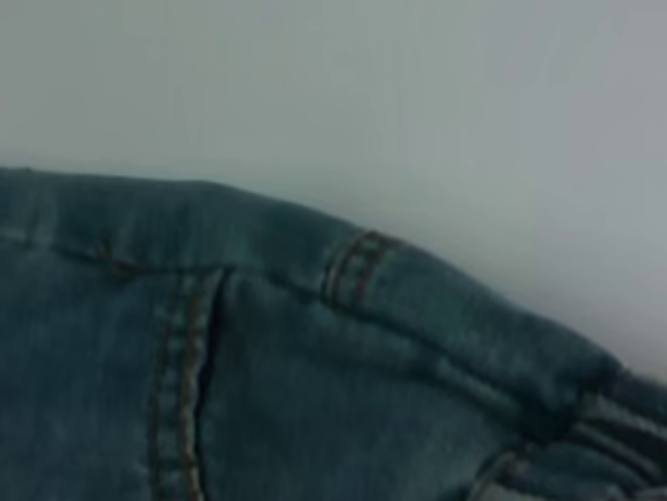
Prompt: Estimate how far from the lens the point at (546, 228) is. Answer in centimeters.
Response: 28.1 cm

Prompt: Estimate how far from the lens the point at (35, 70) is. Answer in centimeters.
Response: 34.5 cm

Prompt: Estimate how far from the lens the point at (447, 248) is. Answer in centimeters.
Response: 28.7 cm

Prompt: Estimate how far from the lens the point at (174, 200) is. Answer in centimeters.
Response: 31.5 cm

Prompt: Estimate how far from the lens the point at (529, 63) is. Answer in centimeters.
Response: 30.3 cm

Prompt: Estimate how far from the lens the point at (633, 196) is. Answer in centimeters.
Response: 28.0 cm

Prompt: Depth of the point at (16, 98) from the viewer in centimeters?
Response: 34.1 cm

